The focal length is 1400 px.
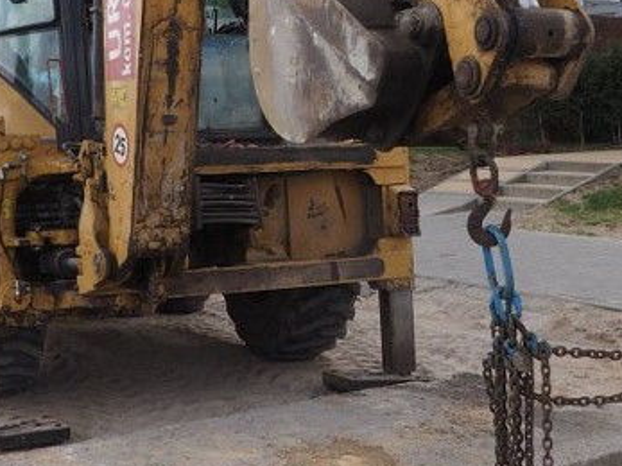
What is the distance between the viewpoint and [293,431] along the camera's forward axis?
603 cm

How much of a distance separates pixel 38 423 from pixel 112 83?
6.11 ft

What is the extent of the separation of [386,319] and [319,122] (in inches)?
138

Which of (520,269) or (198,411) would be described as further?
(520,269)

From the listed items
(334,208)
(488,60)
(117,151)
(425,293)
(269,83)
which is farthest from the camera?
(425,293)

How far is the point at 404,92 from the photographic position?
12.5ft

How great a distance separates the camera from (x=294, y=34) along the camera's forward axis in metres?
4.13

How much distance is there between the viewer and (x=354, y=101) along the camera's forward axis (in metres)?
3.89

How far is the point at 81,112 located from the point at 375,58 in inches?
128

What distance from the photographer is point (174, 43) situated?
5.36 meters

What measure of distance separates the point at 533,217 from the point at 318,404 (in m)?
10.4

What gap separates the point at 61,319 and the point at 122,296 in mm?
561

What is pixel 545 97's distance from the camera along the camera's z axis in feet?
12.2

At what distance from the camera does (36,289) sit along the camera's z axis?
6.57m

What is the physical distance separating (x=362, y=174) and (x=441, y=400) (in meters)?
1.34

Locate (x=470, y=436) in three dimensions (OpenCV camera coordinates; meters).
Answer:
(0.67, 0.86, 5.84)

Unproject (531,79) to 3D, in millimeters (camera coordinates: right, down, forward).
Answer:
(567, -394, 3595)

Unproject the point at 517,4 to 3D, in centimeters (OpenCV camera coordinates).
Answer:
(53, -59, 362)

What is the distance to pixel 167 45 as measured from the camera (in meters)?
5.35

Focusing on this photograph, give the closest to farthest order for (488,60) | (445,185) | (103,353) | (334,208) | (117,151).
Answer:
(488,60), (117,151), (334,208), (103,353), (445,185)

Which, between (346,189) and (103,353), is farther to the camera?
(103,353)

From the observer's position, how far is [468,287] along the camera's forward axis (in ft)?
39.2

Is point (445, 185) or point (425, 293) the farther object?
point (445, 185)
